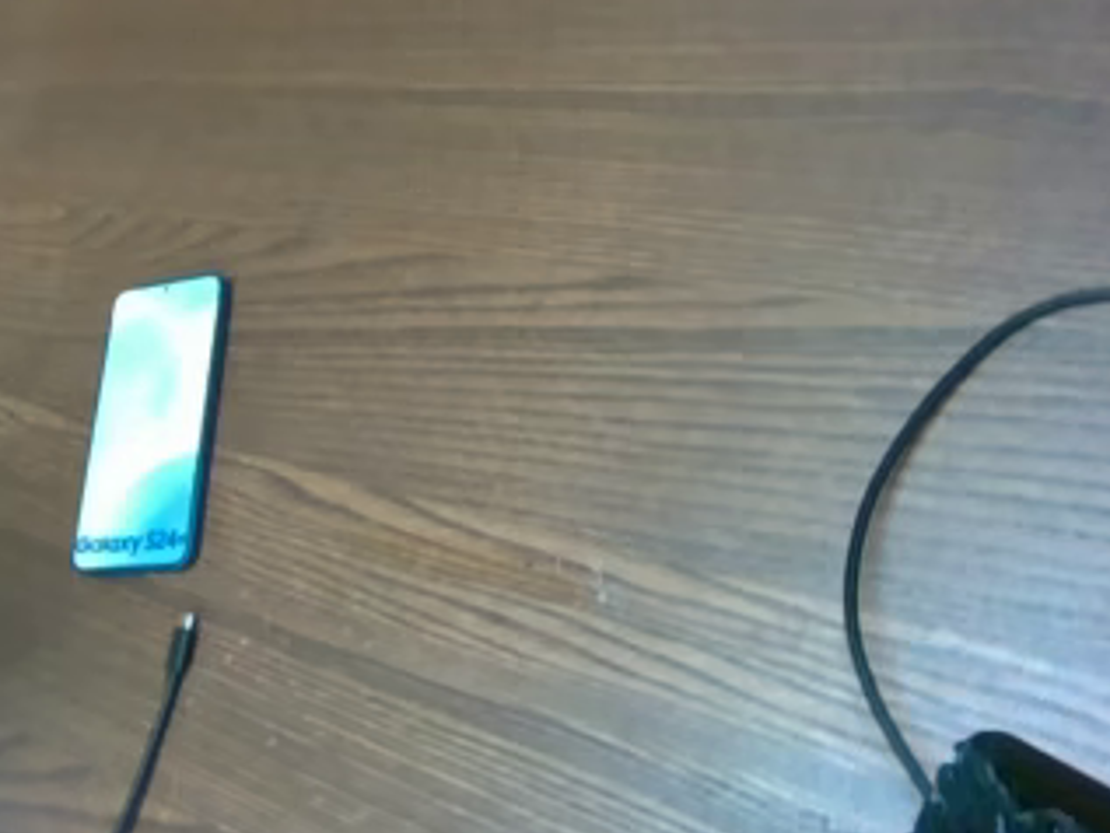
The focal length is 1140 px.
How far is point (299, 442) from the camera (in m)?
0.550
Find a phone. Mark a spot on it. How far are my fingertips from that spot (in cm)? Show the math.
Where the fingertips would meet: pixel (393, 786), depth ≈ 9.5 cm
Phone: pixel (138, 498), depth ≈ 57.2 cm
Forward = object depth − fingertip depth = 57.2 − 9.5 = 47.7 cm
Right of the fingertips ≈ -12.9 cm
Down from the fingertips ≈ 3.1 cm
Distance = √(forward² + right² + down²) = √(47.7² + (-12.9)² + 3.1²) = 49.5 cm
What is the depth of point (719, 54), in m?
0.524
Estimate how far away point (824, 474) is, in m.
0.433
